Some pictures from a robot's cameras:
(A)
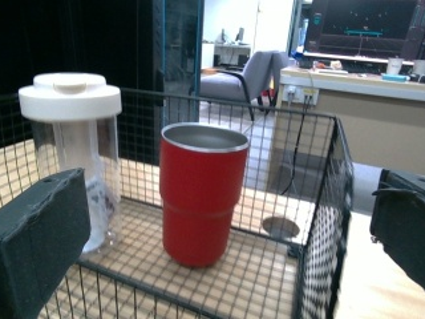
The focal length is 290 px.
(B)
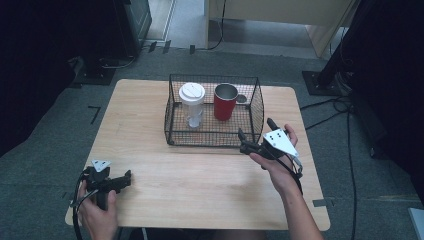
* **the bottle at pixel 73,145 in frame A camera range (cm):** 24
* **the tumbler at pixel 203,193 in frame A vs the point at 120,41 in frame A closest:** tumbler at pixel 203,193 in frame A
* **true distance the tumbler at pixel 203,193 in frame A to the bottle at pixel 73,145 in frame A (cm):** 12
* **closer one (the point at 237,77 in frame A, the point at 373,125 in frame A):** point at 373,125 in frame A
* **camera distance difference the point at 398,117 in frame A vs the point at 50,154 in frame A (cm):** 110
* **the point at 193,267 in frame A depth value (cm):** 31
